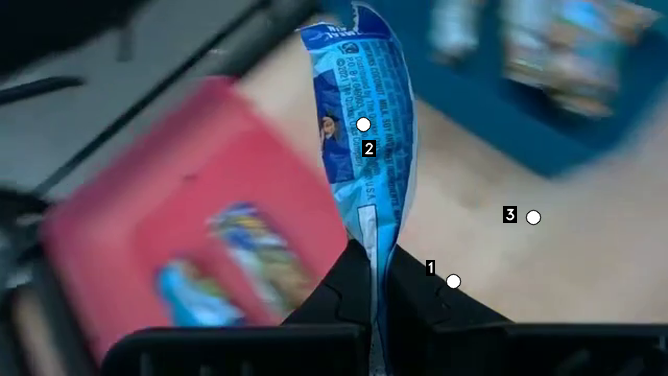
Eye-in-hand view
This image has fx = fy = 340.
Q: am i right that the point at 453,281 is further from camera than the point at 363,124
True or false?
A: true
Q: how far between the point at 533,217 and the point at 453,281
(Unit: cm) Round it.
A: 8 centimeters
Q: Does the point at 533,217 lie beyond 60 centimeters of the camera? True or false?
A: false
